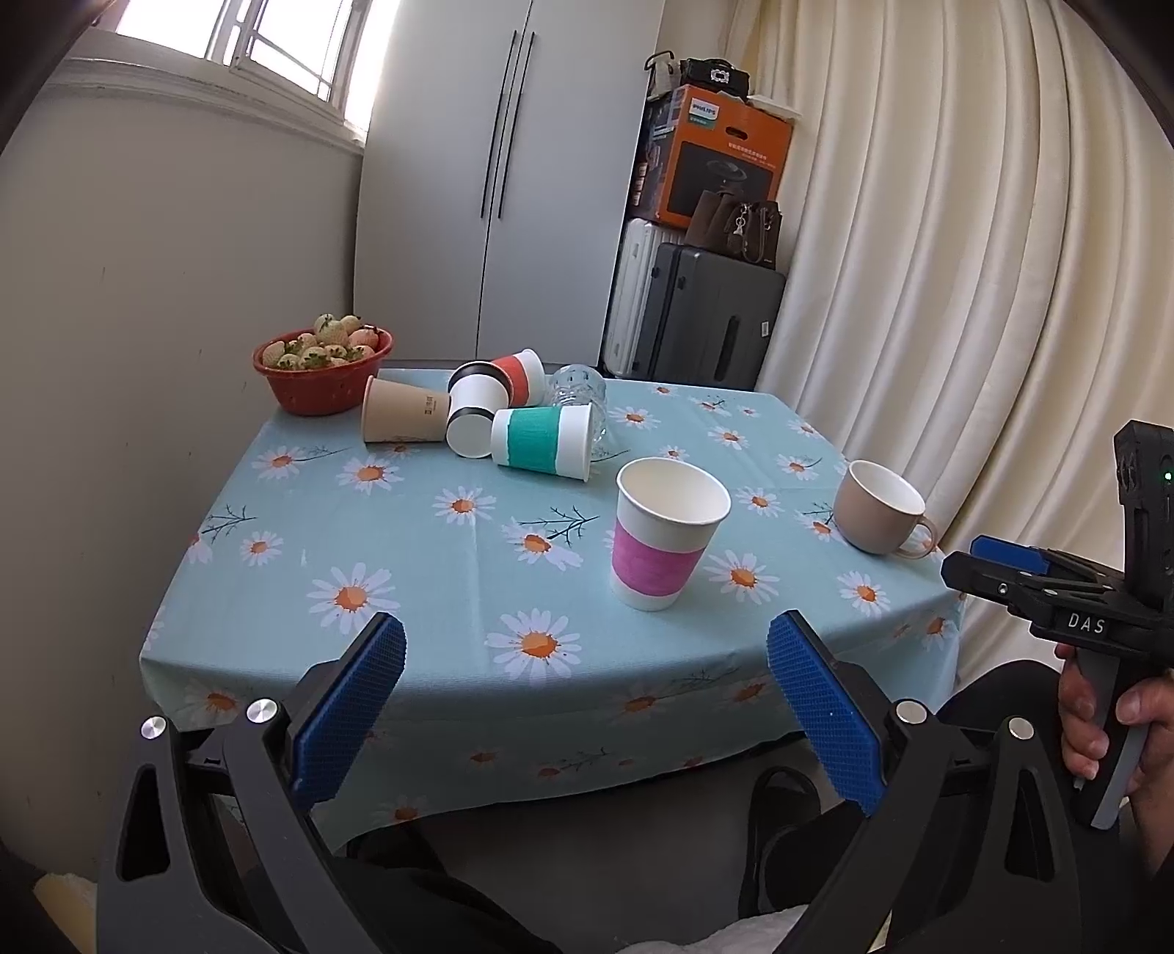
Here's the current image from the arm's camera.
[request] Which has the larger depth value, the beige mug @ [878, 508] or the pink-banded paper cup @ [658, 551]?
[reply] The beige mug
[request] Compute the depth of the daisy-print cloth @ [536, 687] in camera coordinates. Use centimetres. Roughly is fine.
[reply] Approximately 26 centimetres
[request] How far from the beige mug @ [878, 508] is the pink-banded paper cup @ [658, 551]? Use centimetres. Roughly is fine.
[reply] Approximately 26 centimetres
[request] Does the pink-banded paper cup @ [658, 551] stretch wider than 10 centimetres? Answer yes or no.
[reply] No
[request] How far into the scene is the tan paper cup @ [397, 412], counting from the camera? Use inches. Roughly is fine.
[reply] Approximately 16 inches
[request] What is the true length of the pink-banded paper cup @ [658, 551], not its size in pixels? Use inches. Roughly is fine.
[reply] Approximately 4 inches
